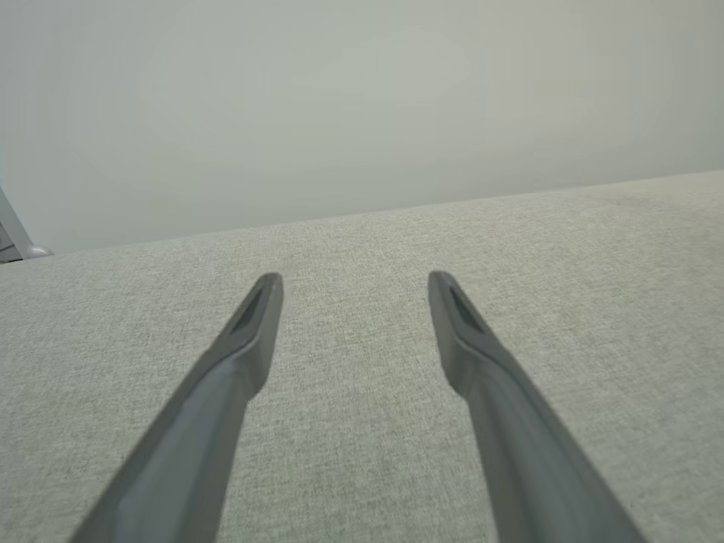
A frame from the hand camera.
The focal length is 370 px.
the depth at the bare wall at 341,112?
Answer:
18.6 in.
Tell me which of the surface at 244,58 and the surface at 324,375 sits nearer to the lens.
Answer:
The surface at 324,375.
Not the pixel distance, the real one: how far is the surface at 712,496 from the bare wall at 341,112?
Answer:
18.5 in.
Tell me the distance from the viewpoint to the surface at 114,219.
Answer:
19.9 in.
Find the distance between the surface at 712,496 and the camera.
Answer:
5.0 in.
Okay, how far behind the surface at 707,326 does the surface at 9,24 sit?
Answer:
6.3 in.
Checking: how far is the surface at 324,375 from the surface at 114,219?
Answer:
19.5 in.
